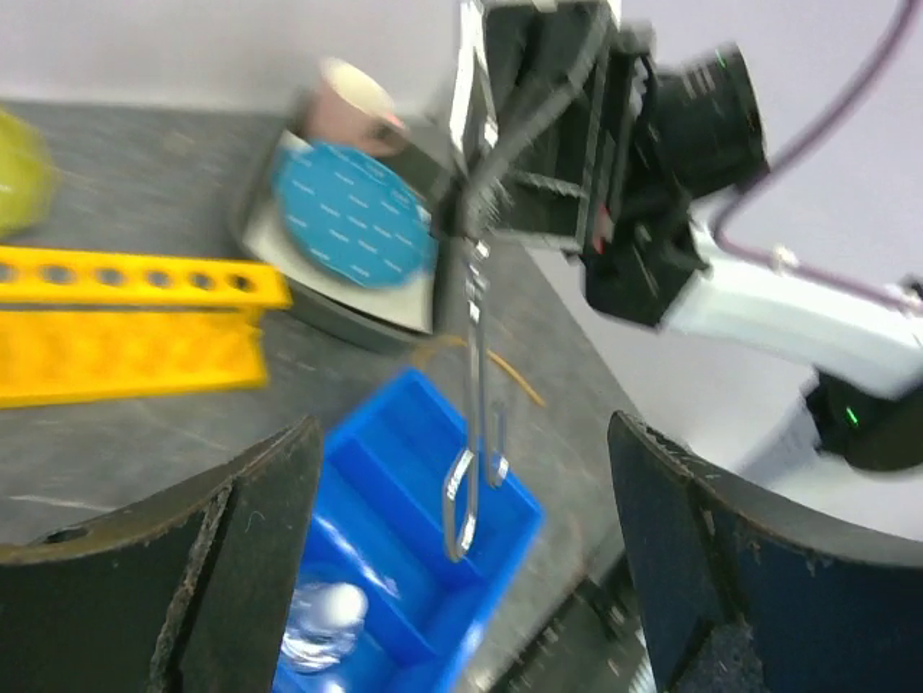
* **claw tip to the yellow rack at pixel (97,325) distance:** 43.7 cm
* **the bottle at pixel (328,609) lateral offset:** Left by 9.3 cm
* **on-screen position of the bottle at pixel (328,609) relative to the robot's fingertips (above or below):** Below
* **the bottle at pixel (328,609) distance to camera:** 37.6 cm
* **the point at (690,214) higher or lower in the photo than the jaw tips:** Higher
